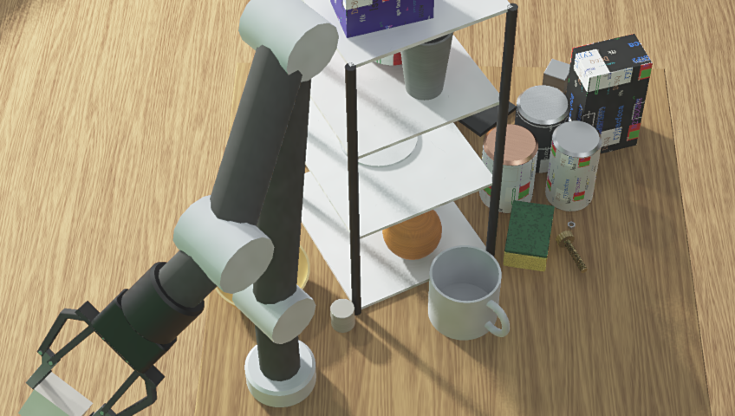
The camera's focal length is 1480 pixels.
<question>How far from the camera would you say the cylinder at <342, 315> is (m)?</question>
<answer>Around 1.91 m</answer>
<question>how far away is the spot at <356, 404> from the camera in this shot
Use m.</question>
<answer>Around 1.86 m</answer>
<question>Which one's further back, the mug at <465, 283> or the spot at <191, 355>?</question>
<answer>The spot at <191, 355></answer>
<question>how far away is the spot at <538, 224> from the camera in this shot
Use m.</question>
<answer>Around 2.00 m</answer>
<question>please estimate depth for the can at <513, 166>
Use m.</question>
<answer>Around 1.97 m</answer>
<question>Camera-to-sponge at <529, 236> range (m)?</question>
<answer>Around 1.98 m</answer>
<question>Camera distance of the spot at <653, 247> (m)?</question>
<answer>Around 2.01 m</answer>
